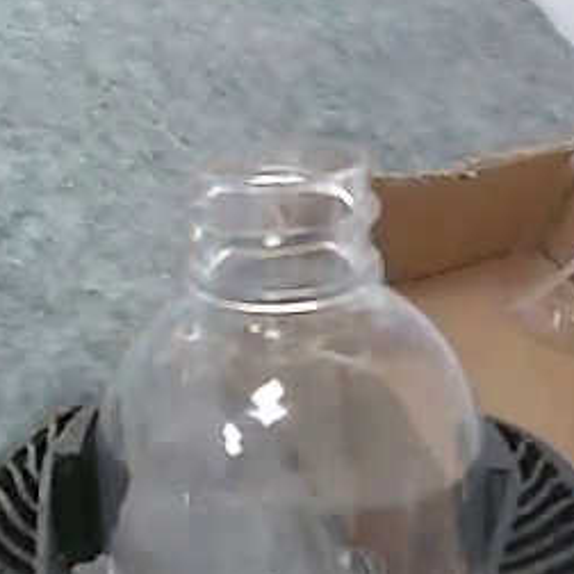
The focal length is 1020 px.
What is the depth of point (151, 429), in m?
0.109
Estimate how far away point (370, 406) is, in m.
0.107
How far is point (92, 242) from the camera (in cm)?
31.4
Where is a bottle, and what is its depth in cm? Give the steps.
Pixel: (290, 422)
Opposite edges: (101, 462), (479, 453)
Size in the image = sqrt((479 - 101)^2 + (462 - 453)^2) = 378 px
Actual size: about 4.2 cm
Distance from the camera = focal length * actual size / size in the image = 1020 * 4.2 / 378 = 11.3 cm
